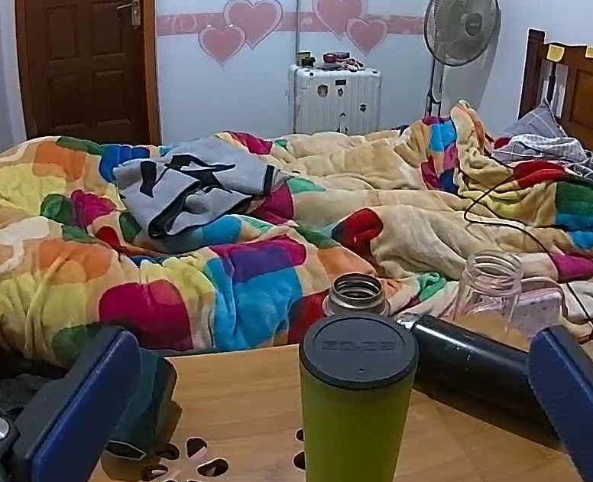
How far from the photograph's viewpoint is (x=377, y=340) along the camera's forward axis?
10.19 inches

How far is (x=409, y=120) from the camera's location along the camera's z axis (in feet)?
8.177

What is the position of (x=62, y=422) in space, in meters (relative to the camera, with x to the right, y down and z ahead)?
(-0.049, 0.039, 0.084)

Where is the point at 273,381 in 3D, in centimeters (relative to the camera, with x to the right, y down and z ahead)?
(-2.6, 14.8, 48.2)

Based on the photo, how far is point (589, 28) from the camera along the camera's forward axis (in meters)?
1.329

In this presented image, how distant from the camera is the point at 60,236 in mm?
747

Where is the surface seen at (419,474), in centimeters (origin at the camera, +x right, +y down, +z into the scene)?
(10.1, 20.6, 36.3)

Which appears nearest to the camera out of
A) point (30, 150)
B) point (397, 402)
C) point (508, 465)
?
point (397, 402)

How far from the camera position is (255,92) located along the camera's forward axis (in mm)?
2280

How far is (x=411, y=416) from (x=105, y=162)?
3.270 feet

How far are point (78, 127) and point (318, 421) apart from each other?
114.90 inches

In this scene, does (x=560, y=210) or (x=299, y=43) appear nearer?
(x=560, y=210)

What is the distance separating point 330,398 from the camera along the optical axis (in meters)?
0.238

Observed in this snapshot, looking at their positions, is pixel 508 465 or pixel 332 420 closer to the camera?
pixel 332 420

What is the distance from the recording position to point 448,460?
37.5 cm

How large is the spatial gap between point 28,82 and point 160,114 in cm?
108.9

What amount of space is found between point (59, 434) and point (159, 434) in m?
0.367

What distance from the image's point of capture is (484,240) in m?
0.875

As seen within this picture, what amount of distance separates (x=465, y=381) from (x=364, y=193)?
636mm

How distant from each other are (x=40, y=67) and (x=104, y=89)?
0.462 metres

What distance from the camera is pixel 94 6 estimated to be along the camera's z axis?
2.371 meters

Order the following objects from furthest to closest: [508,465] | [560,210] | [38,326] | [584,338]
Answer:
[560,210] > [584,338] > [38,326] > [508,465]

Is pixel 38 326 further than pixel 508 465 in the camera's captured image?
Yes
